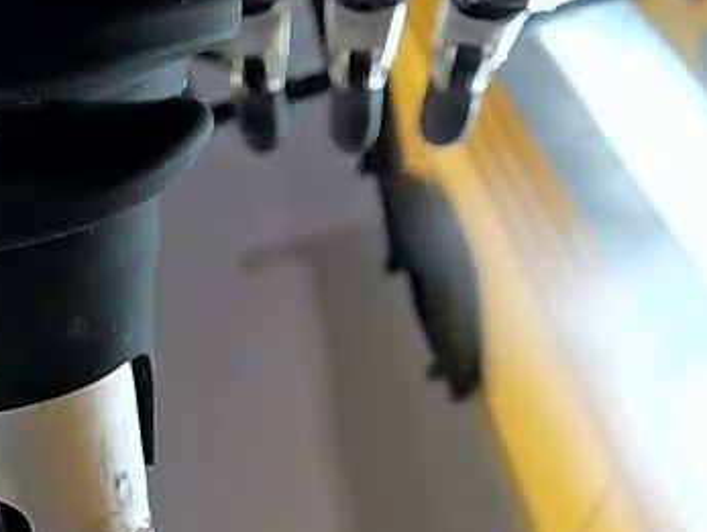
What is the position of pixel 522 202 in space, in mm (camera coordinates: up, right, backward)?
(42, 110, -427)

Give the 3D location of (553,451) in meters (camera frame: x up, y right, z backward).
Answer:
(-0.123, 0.129, -0.430)

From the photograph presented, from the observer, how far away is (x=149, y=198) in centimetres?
5.9

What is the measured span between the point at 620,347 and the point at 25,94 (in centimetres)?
36.7

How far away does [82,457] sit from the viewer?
2.56 inches

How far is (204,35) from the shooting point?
59mm

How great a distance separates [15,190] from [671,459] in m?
0.354

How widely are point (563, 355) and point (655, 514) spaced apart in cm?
8.9

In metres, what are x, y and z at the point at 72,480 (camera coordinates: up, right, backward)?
(-0.024, -0.031, -0.065)

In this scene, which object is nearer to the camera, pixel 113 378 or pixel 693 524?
pixel 113 378

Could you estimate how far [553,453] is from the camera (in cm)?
43.2

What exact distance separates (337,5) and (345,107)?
0.037 m

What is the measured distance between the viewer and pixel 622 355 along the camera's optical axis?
0.363 meters

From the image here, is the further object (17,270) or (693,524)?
(693,524)

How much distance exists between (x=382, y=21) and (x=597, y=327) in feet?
0.897

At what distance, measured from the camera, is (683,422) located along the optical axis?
13.44 inches

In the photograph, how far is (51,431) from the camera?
6.2cm

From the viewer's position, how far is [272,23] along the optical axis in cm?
12.5

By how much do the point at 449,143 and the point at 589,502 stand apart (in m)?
0.277

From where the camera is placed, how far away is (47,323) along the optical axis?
57 millimetres
